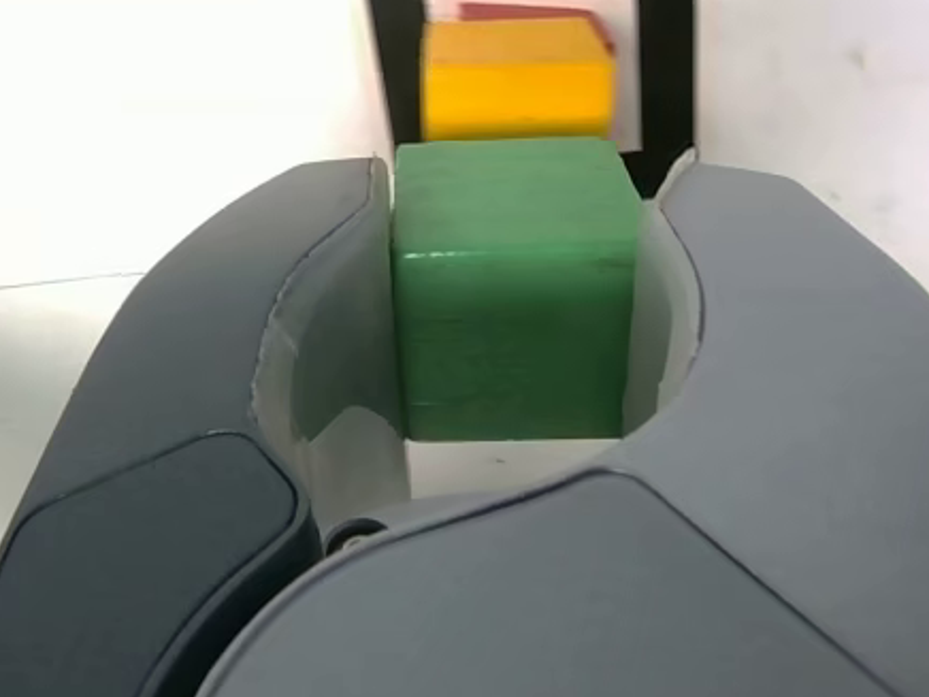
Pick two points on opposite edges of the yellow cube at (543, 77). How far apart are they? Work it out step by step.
Actual size: about 4.2 cm
Opposite edges: (423, 81), (612, 75)
Apparent size = sqrt((612 - 423)^2 + (81 - 75)^2) = 189 px
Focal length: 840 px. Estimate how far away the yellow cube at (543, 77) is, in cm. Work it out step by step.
Depth = focal length * actual size / apparent size = 840 * 4.2 / 189 = 18.7 cm
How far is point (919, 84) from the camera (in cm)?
25.5
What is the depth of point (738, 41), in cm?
25.2
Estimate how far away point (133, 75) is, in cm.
26.6
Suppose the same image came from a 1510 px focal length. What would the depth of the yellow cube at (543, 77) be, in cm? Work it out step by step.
Depth = focal length * actual size / apparent size = 1510 * 4.2 / 189 = 33.6 cm
